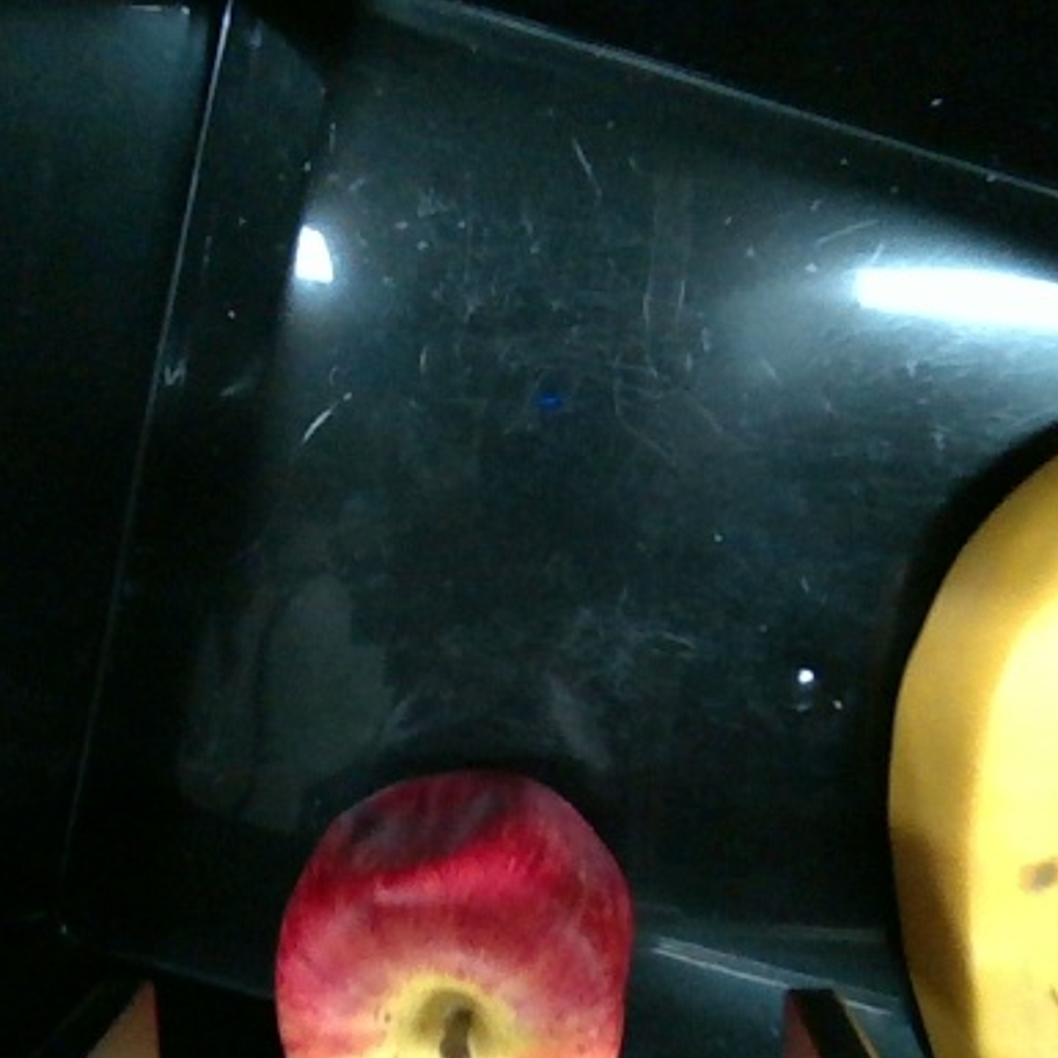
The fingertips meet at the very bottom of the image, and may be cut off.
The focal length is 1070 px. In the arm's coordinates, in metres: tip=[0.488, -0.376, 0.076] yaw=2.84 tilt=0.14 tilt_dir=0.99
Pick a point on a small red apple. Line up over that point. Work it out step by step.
Small red apple: at (457, 971)
Spot straight below the gripper: (478, 991)
Offset right in the picture ≈ -0.003 m
Offset up in the picture ≈ 0.003 m
Picture right, in the arm's axes = (cos(yaw), sin(yaw)) = (cos(2.84), sin(2.84)) = (-0.955, 0.297)
Picture up, in the arm's axes = (-sin(yaw), cos(yaw)) = (-0.297, -0.955)
Move = offset right × picture right + offset up × picture up = -0.003 × (-0.955, 0.297) + 0.003 × (-0.297, -0.955) = (0.002, -0.004) m
Target = tip + move = (0.488, -0.376) + (0.002, -0.004) = (0.490, -0.380) m
Length of the move = √(0.002² + (-0.004)²) = 0.004 m
Lined up before the move (within 0.02 m)? 0.004 < 0.02, so yes
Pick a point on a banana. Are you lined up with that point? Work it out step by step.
Banana: at (996, 825)
Spot straight below the gripper: (478, 991)
Offset right in the picture ≈ 0.095 m
Offset up in the picture ≈ 0.019 m
Picture right, in the arm's axes = (cos(yaw), sin(yaw)) = (cos(2.84), sin(2.84)) = (-0.955, 0.297)
Picture up, in the arm's axes = (-sin(yaw), cos(yaw)) = (-0.297, -0.955)
Move = offset right × picture right + offset up × picture up = 0.095 × (-0.955, 0.297) + 0.019 × (-0.297, -0.955) = (-0.096, 0.010) m
Target = tip + move = (0.488, -0.376) + (-0.096, 0.010) = (0.392, -0.366) m
Length of the move = √((-0.096)² + 0.010²) = 0.097 m
Lined up (within 0.02 m)? 0.097 ≥ 0.02, so no
